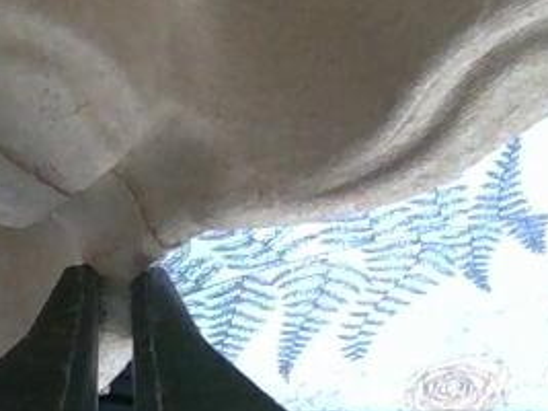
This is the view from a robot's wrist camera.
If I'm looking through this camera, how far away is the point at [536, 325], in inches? 11.1
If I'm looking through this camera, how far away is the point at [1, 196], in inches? 4.7
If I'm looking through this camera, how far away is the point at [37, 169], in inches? 4.6
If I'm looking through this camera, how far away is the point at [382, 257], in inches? 10.0
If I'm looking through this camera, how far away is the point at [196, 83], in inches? 5.0
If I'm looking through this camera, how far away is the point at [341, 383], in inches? 11.5
